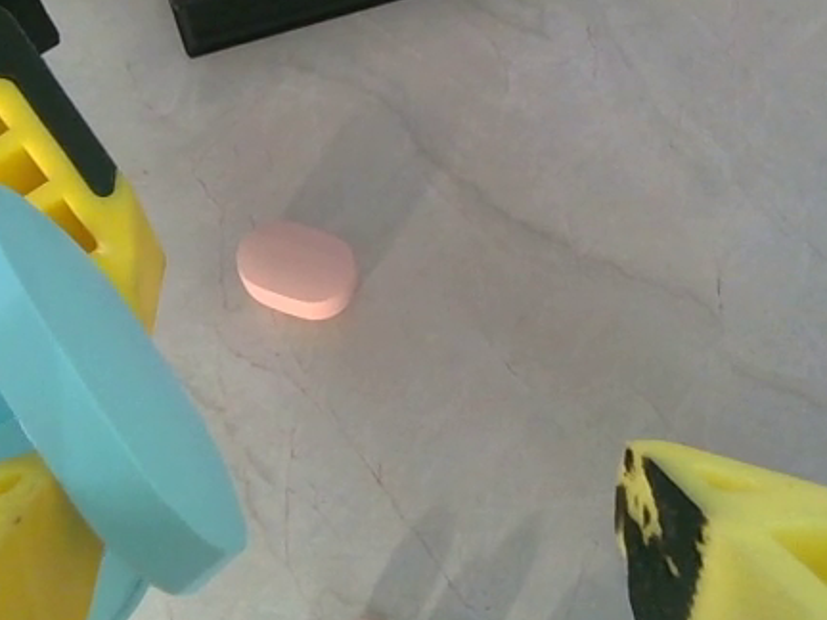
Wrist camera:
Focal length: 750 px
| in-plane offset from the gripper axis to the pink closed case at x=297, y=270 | left 2.7 cm, then down 11.7 cm |
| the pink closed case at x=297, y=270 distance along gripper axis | 24.1 cm |
